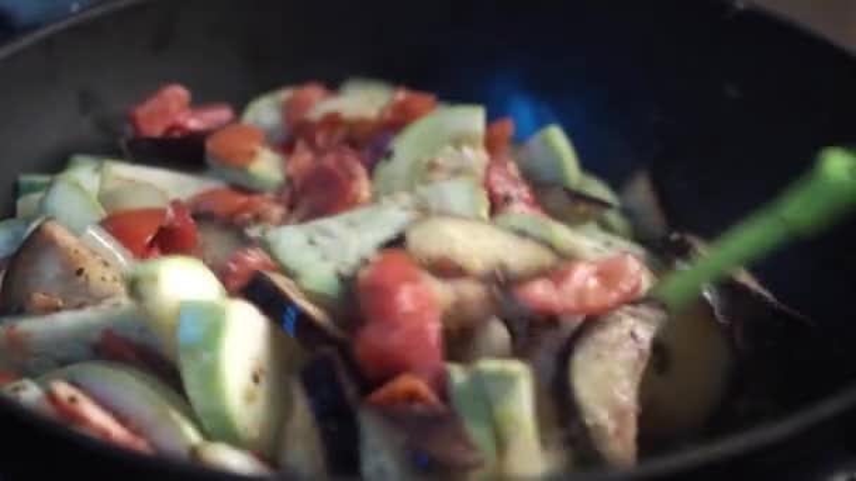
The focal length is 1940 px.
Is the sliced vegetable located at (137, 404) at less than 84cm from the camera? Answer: Yes.
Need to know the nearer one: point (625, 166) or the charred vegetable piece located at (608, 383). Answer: The charred vegetable piece located at (608, 383).
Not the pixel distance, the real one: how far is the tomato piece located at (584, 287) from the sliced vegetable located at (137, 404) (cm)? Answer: Around 15.1cm.
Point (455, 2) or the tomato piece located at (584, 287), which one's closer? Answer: The tomato piece located at (584, 287).
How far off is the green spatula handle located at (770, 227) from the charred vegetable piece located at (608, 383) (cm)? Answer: Around 7.4cm.
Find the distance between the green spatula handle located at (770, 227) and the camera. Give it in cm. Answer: Around 62.2cm.
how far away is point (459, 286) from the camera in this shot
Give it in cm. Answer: Around 64.5cm.
